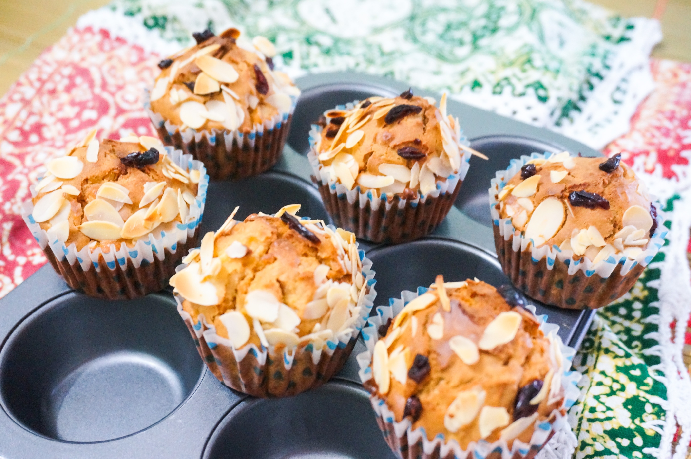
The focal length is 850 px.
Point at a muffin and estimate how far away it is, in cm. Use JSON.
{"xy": [275, 301], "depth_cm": 29.6}
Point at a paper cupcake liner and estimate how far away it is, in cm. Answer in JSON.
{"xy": [284, 362], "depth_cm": 29.8}
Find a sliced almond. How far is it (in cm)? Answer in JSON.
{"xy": [381, 367], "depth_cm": 28.6}
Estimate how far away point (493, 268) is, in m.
0.38
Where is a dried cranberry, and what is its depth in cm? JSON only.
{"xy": [588, 200], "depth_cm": 33.3}
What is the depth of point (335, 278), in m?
0.31
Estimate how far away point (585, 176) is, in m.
0.35
